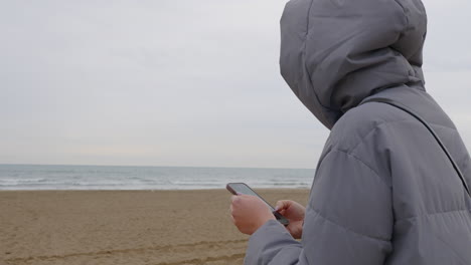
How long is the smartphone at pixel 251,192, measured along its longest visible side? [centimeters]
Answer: 14 cm.
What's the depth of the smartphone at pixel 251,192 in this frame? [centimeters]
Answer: 138 cm.
